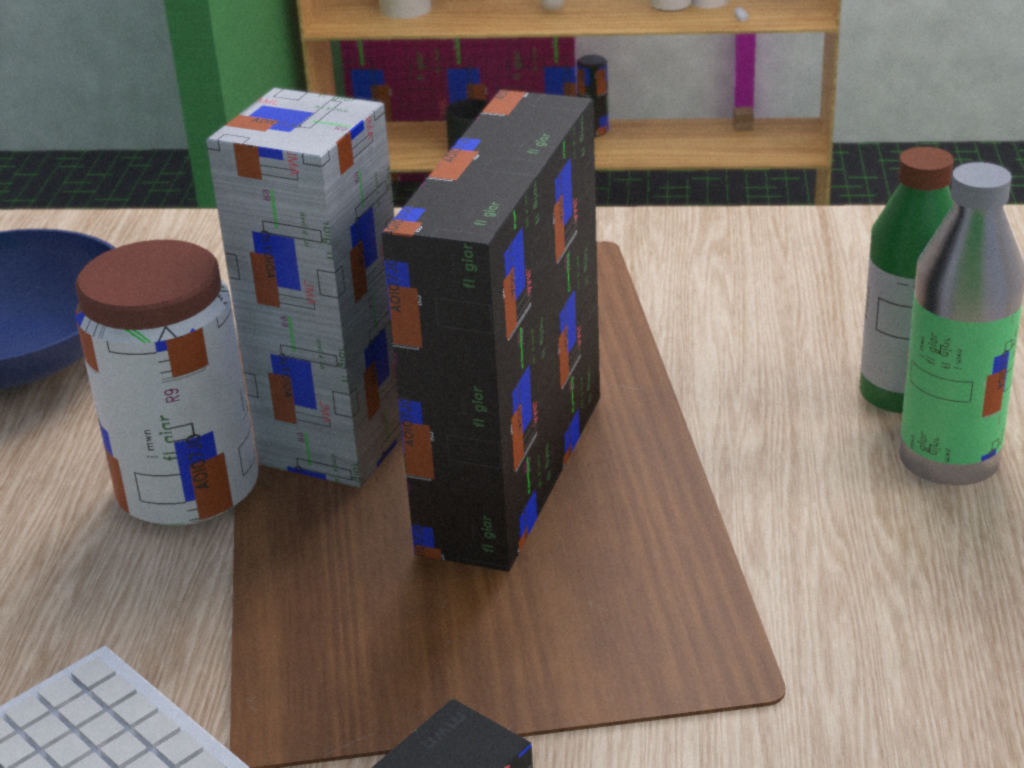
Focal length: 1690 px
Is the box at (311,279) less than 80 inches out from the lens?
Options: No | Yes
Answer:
Yes
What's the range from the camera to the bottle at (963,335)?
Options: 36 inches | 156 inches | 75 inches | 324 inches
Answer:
36 inches
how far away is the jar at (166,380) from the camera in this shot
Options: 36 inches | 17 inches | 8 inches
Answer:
36 inches
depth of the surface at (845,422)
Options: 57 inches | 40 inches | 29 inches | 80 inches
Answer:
40 inches
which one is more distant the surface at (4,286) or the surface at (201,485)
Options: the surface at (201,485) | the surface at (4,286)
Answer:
the surface at (4,286)
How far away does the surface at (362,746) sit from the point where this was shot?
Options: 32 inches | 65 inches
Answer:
32 inches
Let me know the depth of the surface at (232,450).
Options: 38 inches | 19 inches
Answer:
38 inches
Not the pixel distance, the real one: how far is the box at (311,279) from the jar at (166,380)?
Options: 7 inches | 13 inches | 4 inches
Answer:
4 inches
